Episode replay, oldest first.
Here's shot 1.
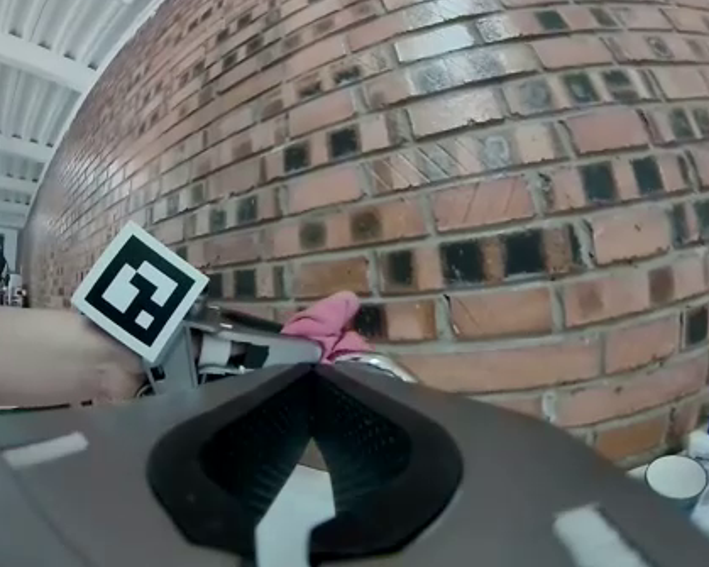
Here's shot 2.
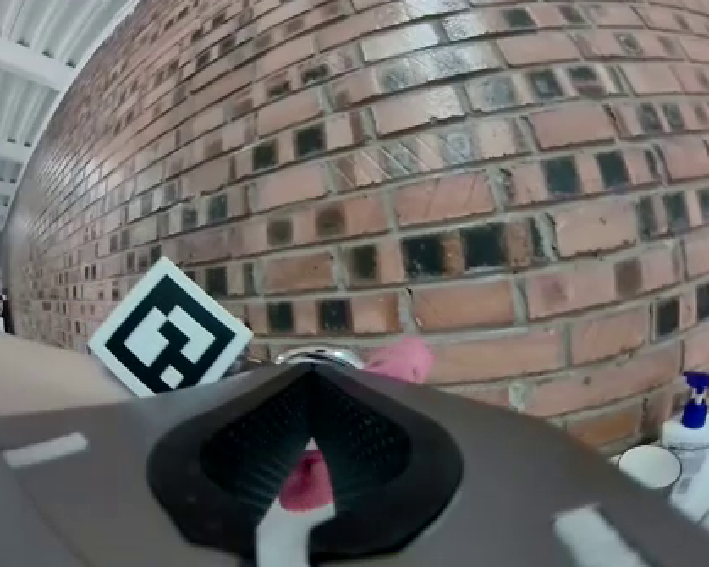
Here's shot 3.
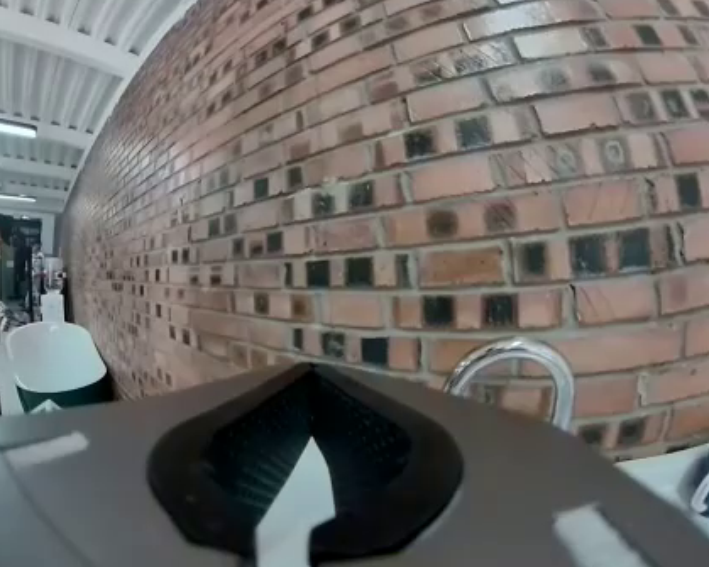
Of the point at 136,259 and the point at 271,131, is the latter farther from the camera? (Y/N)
N

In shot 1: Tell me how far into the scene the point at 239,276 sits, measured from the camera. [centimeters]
about 39.0cm

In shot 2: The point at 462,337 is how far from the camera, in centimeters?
about 28.8cm

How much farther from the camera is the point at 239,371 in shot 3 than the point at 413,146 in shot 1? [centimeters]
26.7cm

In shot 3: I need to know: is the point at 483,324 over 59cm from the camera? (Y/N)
N

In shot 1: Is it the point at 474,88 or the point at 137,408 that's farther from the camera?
the point at 474,88

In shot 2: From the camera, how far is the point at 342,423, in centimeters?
about 9.2cm

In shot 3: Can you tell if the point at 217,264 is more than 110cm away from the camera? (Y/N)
N

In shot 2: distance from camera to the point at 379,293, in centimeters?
about 30.9cm

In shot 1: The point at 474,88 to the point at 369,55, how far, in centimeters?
about 16.4cm

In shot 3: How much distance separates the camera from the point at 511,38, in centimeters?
about 25.6cm

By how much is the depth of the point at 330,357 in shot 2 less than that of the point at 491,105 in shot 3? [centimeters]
5.1cm

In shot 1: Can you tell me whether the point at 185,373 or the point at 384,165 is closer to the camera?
the point at 185,373

